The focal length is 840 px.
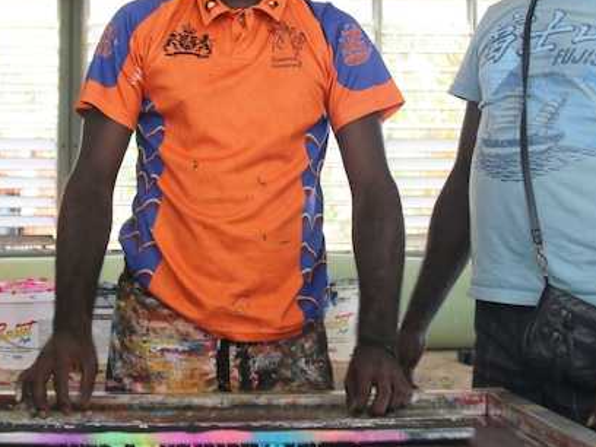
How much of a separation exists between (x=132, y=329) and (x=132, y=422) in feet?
1.13

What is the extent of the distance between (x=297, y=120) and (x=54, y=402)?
624 mm

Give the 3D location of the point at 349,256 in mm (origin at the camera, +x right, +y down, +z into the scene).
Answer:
(208, 134, 3593)

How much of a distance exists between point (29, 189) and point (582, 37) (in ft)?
14.5

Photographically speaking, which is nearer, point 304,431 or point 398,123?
point 304,431

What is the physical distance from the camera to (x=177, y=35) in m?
1.50

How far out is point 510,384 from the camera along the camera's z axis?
158 cm

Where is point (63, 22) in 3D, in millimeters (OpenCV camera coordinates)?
(-1537, -1323, 5320)

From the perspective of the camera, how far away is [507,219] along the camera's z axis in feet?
5.19

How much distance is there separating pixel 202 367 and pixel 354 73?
58 cm

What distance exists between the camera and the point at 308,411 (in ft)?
4.30

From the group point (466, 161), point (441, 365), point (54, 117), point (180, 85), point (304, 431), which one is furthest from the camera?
point (54, 117)

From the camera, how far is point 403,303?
3.49 meters

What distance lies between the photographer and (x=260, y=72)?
1.48 meters

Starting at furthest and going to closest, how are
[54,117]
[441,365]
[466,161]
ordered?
[54,117]
[441,365]
[466,161]

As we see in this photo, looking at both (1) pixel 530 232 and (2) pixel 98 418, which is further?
(1) pixel 530 232

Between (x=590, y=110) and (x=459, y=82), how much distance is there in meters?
0.35

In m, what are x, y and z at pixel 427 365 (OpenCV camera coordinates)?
(0.43, 0.48, 2.97)

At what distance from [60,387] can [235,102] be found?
562 mm

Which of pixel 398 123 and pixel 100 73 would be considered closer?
pixel 100 73

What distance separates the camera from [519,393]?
5.14 feet

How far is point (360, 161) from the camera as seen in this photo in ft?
4.98

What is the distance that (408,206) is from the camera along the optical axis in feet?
19.0
